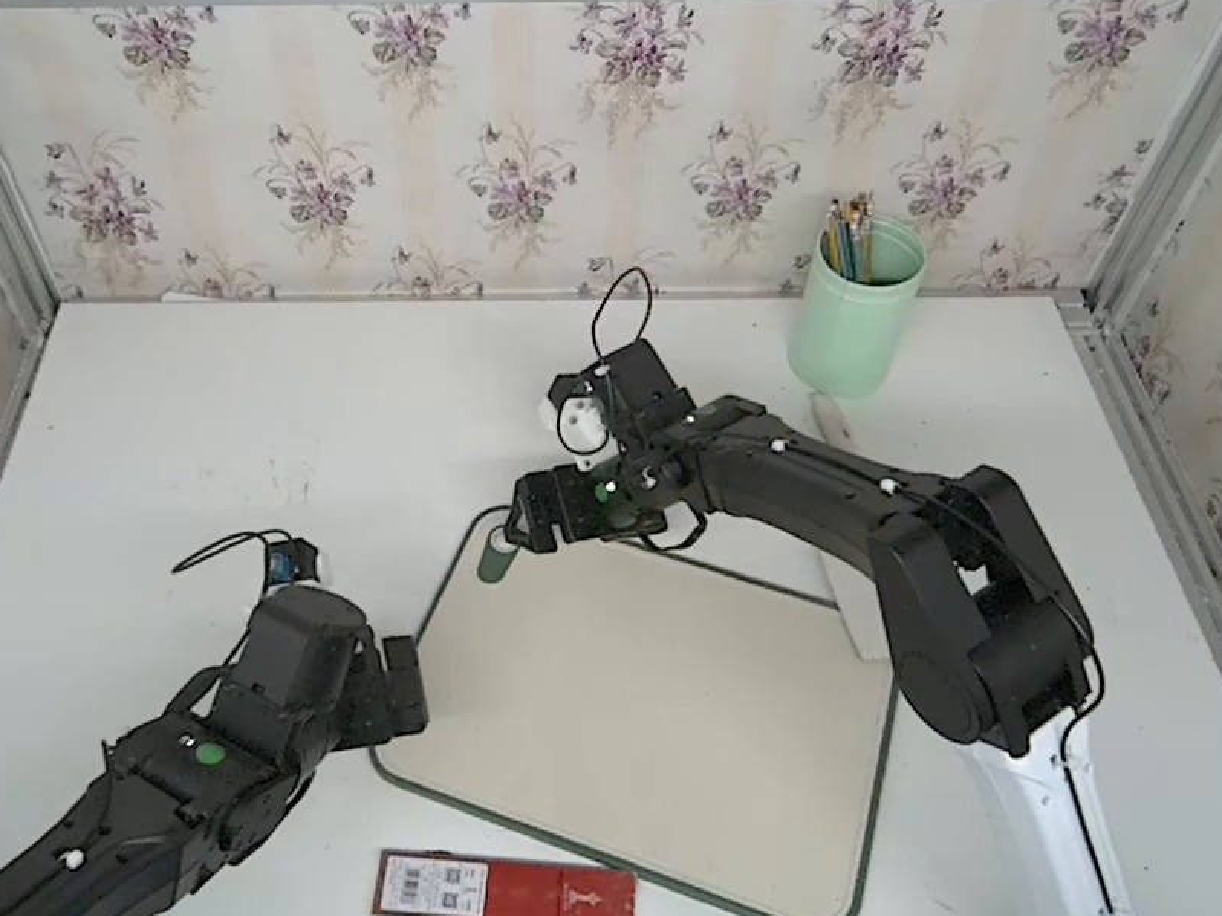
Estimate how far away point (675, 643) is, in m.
0.957
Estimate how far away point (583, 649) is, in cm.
92.7
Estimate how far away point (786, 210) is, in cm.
118.9
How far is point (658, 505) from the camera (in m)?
0.873
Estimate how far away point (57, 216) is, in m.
1.191
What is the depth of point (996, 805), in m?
0.627
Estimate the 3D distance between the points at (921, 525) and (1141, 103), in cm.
70.6
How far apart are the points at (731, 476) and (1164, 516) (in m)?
0.594
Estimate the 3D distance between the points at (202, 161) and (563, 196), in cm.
37.4
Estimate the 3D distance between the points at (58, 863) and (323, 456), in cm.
60.2
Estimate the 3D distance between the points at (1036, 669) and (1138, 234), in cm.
77.2
